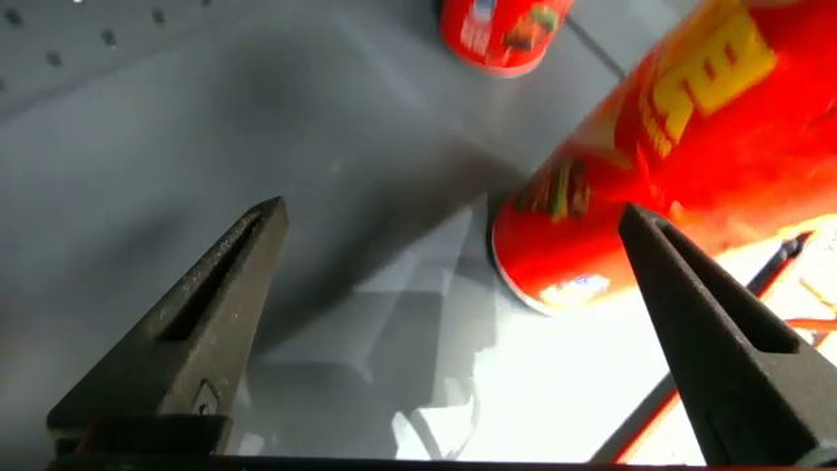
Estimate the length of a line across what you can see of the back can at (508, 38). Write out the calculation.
Physical size ≈ 6.1 cm
Opposite edges: (442, 38), (552, 38)
Size in the image = 552 - 442 = 110 px
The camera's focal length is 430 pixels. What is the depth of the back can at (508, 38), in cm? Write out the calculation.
Distance from the camera = focal length * physical size / size in the image = 430 * 6.1 / 110 = 23.8 cm
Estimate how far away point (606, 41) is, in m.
0.274
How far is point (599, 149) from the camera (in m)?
0.143
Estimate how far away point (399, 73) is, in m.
0.240
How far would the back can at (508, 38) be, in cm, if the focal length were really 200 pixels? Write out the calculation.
Distance from the camera = focal length * physical size / size in the image = 200 * 6.1 / 110 = 11.1 cm
